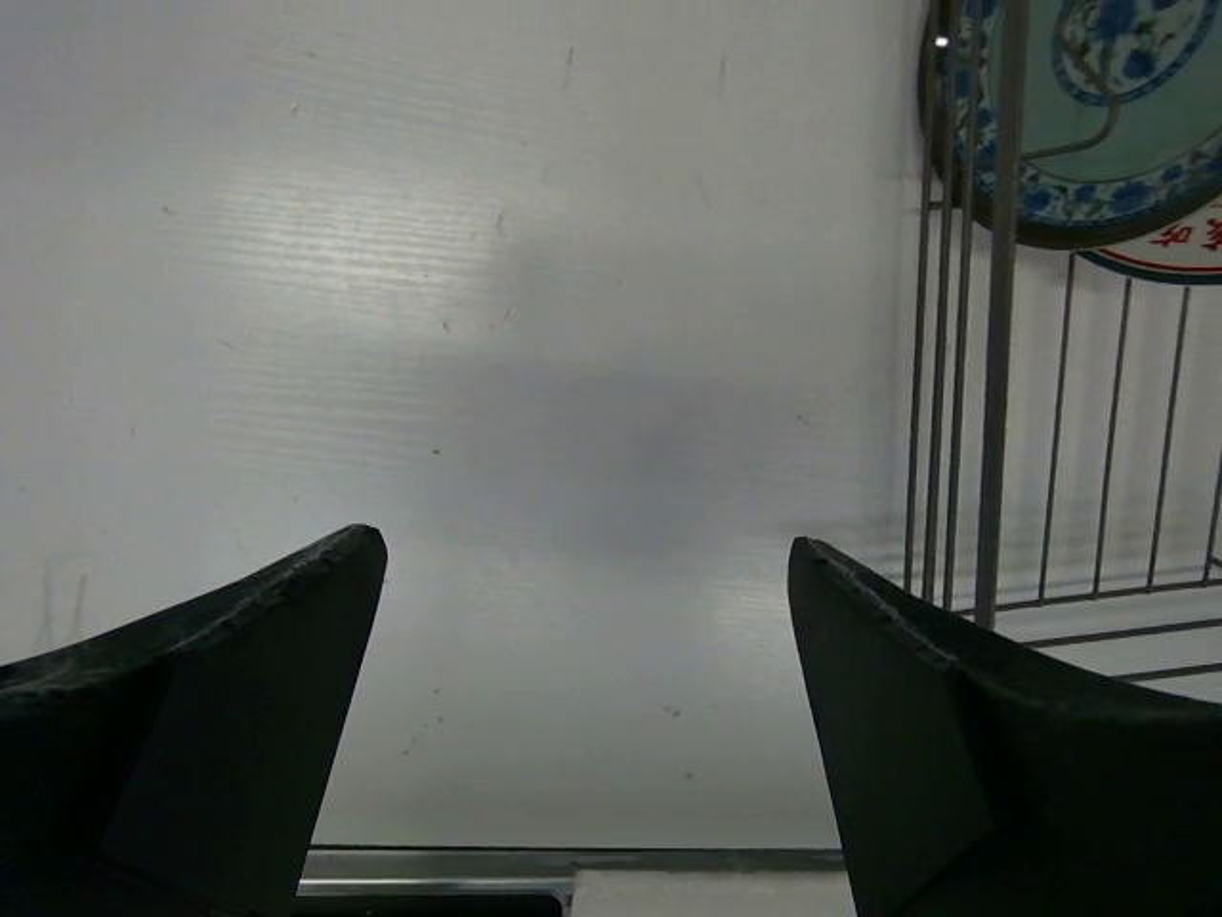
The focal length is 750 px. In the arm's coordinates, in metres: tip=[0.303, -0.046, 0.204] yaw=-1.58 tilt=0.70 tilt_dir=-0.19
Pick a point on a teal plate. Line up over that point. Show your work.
Teal plate: at (1110, 191)
Where the gripper would land: (537, 418)
Gap right in the picture ≈ 0.197 m
Gap up in the picture ≈ 0.089 m
Picture right, in the arm's axes = (cos(yaw), sin(yaw)) = (cos(-1.58), sin(-1.58)) = (-0.009, -1.000)
Picture up, in the arm's axes = (-sin(yaw), cos(yaw)) = (1.000, -0.009)
Move = gap right * picture right + gap up * picture up = 0.197 * (-0.009, -1.000) + 0.089 * (1.000, -0.009) = (0.087, -0.198) m
Target = tip + move = (0.303, -0.046) + (0.087, -0.198) = (0.390, -0.244) m
Length of the move = sqrt(0.087^2 + (-0.198)^2) = 0.216 m
Already lined up (within 0.02 m)? 0.216 >= 0.02, so no
